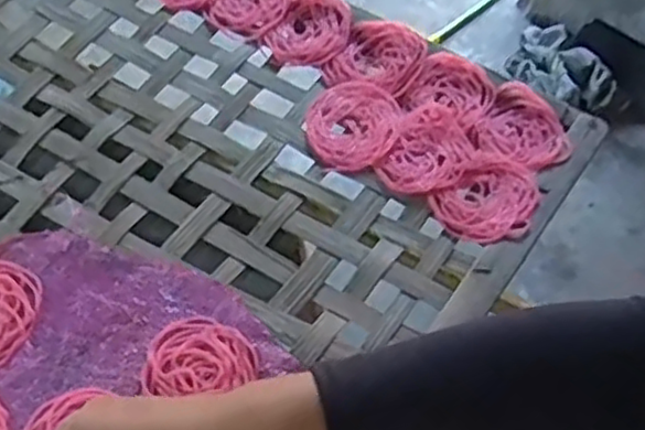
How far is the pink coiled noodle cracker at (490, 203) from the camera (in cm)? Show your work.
Opposite edges: (427, 198), (540, 198)
Actual size ≈ 8.1 cm
Apparent size = 540 - 427 = 113 px
Focal length ≈ 740 px
Depth = focal length · actual size / apparent size = 740 · 8.1 / 113 = 53.0 cm
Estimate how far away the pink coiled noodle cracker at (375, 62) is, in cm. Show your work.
Opposite edges: (327, 62), (422, 61)
Actual size ≈ 7.4 cm
Apparent size = √((422 - 327)² + (62 - 61)²) = 95 px
Depth = focal length · actual size / apparent size = 740 · 7.4 / 95 = 57.6 cm
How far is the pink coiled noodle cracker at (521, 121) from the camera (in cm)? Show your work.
Opposite edges: (487, 106), (565, 160)
Actual size ≈ 7.1 cm
Apparent size = √((565 - 487)² + (160 - 106)²) = 95 px
Depth = focal length · actual size / apparent size = 740 · 7.1 / 95 = 55.3 cm
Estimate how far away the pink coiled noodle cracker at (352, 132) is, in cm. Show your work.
Opposite edges: (302, 126), (399, 125)
Actual size ≈ 7.4 cm
Apparent size = √((399 - 302)² + (126 - 125)²) = 97 px
Depth = focal length · actual size / apparent size = 740 · 7.4 / 97 = 56.5 cm
